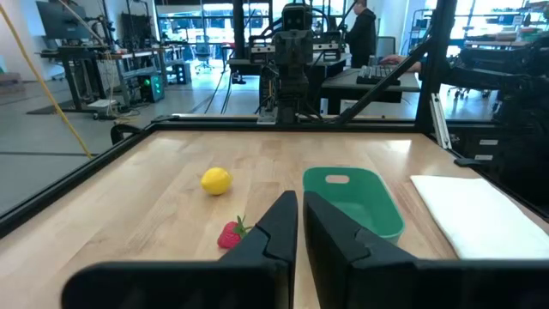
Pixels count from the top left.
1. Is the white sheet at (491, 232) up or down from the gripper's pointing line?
Down
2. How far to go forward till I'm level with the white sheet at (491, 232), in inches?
Approx. 7.6 inches
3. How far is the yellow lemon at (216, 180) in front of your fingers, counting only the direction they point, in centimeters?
Approx. 29.0 centimeters
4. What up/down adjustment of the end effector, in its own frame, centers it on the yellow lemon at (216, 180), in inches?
4.8 inches down
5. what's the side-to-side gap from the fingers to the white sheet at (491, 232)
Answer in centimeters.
25.6 centimeters right
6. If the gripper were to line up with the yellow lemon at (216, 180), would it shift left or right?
Left
